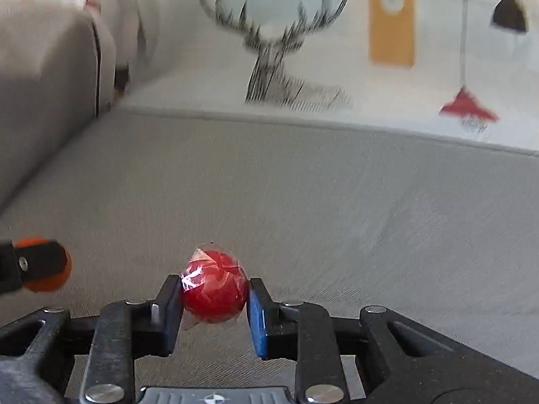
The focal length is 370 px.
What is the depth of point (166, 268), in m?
0.25
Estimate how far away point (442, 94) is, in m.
0.38
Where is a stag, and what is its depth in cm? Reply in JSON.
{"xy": [269, 67], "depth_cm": 43.2}
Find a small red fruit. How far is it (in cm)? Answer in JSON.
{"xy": [215, 288], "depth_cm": 12.9}
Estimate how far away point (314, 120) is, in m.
0.38
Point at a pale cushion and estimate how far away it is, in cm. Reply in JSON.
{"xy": [369, 29], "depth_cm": 39.8}
